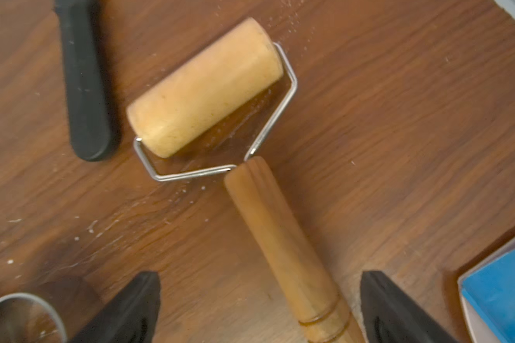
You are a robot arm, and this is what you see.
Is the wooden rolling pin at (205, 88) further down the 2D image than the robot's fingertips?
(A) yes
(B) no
(B)
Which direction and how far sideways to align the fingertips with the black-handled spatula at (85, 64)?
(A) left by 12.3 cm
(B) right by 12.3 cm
(A)
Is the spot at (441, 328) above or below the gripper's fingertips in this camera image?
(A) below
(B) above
(A)
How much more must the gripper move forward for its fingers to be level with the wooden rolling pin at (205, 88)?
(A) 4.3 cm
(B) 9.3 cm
(B)
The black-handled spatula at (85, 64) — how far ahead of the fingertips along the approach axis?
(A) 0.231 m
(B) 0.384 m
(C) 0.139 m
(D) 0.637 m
(C)
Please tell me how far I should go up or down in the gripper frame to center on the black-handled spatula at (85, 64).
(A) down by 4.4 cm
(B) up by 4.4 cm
(B)
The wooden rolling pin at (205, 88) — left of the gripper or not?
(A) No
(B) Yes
(B)
